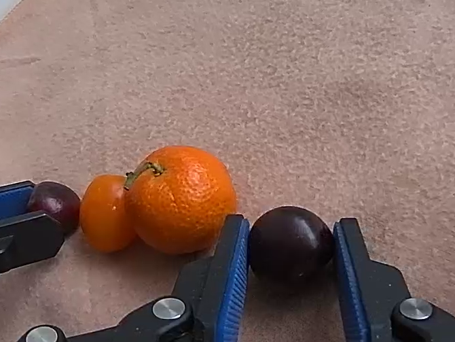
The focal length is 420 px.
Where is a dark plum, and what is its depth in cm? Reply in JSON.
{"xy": [291, 243], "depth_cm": 11.3}
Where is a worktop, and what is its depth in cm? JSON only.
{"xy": [352, 75], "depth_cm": 16.8}
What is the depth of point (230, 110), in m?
0.173
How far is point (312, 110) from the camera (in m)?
0.162
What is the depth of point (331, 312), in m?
0.115
